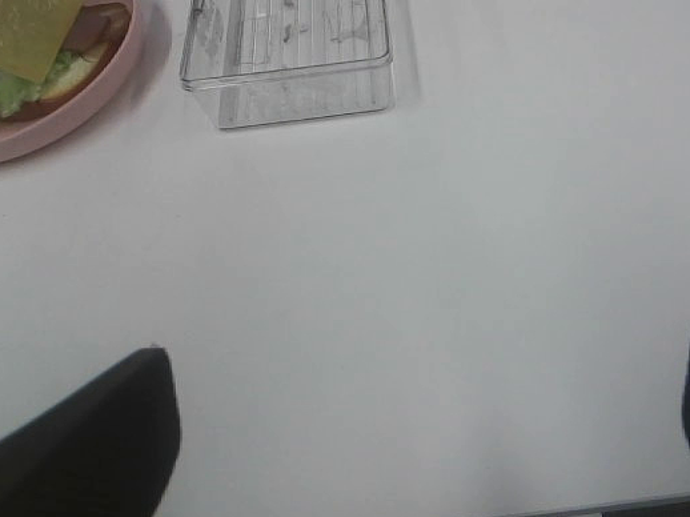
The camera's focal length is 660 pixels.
the plate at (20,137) left or right of hand: Left
jaw tips to the plate forward along the gripper's pointing direction: 31 cm
